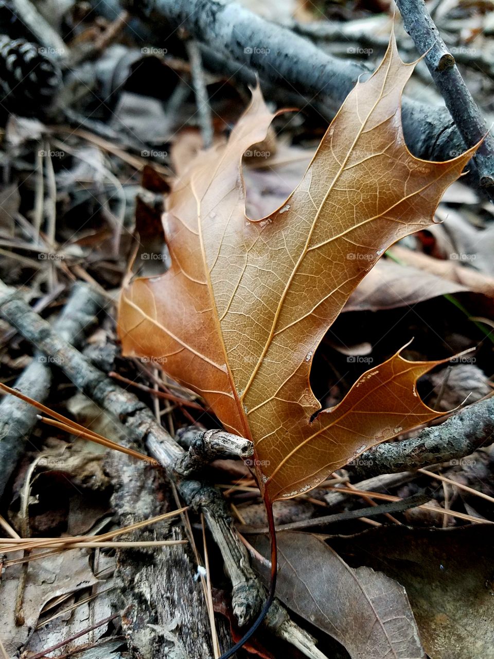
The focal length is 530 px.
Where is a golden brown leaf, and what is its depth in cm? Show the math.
Location: (290, 284)
Edge pixels: (261, 486), (392, 41)
Size in pixels = sqrt((392 - 261)^2 + (486 - 41)^2) = 464 px
True size ≈ 11.9 cm
Depth = focal length * true size / size in pixels = 530 * 11.9 / 464 = 13.6 cm
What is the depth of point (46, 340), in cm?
18.5
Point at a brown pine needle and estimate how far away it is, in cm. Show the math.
Location: (96, 439)
Edge pixels: (37, 416), (157, 463)
Size in pixels = sqrt((157 - 37)^2 + (463 - 416)^2) = 129 px
True size ≈ 3.8 cm
Depth = focal length * true size / size in pixels = 530 * 3.8 / 129 = 15.6 cm
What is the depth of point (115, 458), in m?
0.16
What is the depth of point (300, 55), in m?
0.22
